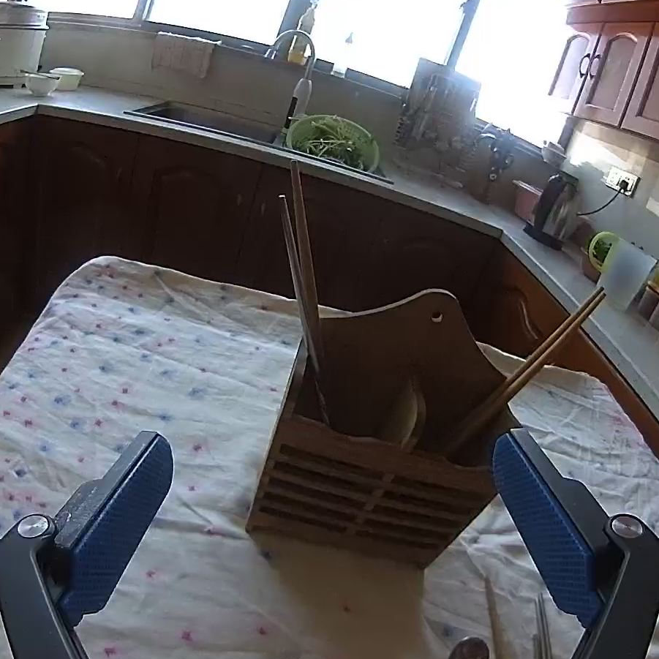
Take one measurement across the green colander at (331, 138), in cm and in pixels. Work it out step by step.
Physical span ~ 29.8 cm
Edge pixels: (291, 126), (379, 153)
Span in the image = sqrt((379 - 291)**2 + (153 - 126)**2) = 92 px
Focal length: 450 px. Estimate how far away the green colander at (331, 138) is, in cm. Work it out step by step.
Depth = focal length * physical span / span in the image = 450 * 29.8 / 92 = 145.8 cm
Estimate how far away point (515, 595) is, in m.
0.289
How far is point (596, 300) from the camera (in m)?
0.266
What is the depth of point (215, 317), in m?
0.493
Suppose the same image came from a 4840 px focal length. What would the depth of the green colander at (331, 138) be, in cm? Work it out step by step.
Depth = focal length * physical span / span in the image = 4840 * 29.8 / 92 = 1567.7 cm
